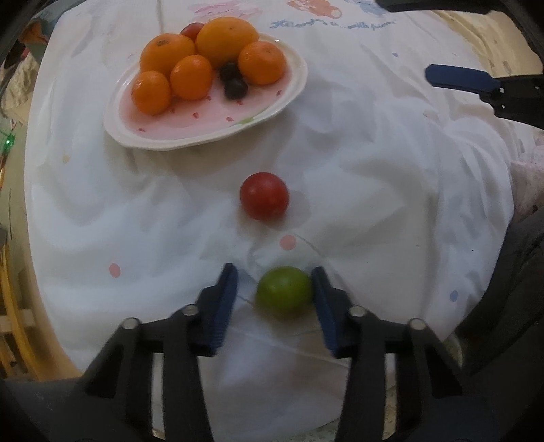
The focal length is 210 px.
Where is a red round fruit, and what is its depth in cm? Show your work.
Pixel: (264, 196)
Edges: (239, 197), (289, 197)
Span in the image = 289 - 239 = 50 px
True span: about 3.0 cm
Distance from the camera = focal length * true span / span in the image = 210 * 3.0 / 50 = 12.6 cm
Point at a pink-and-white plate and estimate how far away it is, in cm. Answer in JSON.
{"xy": [204, 140], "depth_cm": 11.9}
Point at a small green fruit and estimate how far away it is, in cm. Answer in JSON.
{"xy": [285, 295], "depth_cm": 10.1}
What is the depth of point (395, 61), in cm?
19.2
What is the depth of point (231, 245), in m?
0.129
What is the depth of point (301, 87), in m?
0.141
